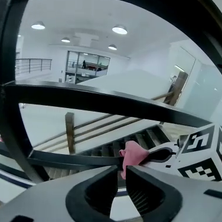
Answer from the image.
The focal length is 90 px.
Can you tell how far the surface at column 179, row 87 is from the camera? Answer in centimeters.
Approx. 156 cm
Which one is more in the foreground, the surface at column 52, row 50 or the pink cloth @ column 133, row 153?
The pink cloth @ column 133, row 153
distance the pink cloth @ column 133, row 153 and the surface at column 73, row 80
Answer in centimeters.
Approx. 881 cm
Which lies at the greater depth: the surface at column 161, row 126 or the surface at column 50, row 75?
The surface at column 50, row 75
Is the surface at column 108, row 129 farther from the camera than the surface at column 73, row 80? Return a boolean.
False
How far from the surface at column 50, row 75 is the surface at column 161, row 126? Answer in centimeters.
Approx. 856 cm
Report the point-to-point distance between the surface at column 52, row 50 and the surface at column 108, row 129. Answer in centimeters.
Approx. 829 cm
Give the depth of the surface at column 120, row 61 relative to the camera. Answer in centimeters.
Approx. 704 cm
